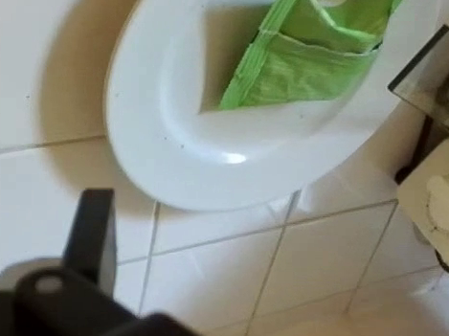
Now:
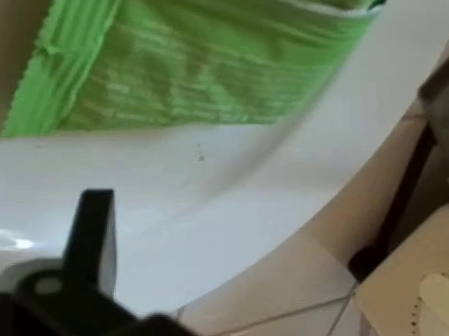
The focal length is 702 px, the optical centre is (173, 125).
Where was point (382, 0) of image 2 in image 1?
[376, 47]
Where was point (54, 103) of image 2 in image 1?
[238, 96]
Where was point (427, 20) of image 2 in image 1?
[413, 44]
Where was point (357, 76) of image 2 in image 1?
[379, 73]
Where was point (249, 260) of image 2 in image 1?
[329, 168]
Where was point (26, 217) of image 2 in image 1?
[224, 146]
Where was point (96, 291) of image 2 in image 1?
on the gripper
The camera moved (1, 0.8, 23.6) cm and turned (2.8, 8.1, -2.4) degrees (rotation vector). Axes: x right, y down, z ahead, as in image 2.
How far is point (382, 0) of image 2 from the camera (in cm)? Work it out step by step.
In image 1: (376, 47)
Lens distortion: small
Without the rotation = (376, 47) rotated by (-2.8, -8.1, 2.4) degrees = (274, 90)
Parallax in x = 274 - 382 = -108 px
Pixels from centre = 274 - 173 = 101 px
Depth = (focal length × move right - pixels from centre × move ahead) / parallax = (702 × 1 - 101 × 23.6) / (-108) = (702 - 2383.6) / (-108) = -1681.6 / (-108) = 15.6 cm
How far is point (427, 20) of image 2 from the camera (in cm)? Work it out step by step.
In image 1: (413, 44)
Lens distortion: small
Without the rotation = (413, 44) rotated by (-2.8, -8.1, 2.4) degrees = (308, 89)
Parallax in x = 308 - 427 = -119 px
Pixels from centre = 308 - 173 = 135 px
Depth = (focal length × move right - pixels from centre × move ahead) / parallax = (702 × 1 - 135 × 23.6) / (-119) = (702 - 3186) / (-119) = -2484 / (-119) = 20.9 cm
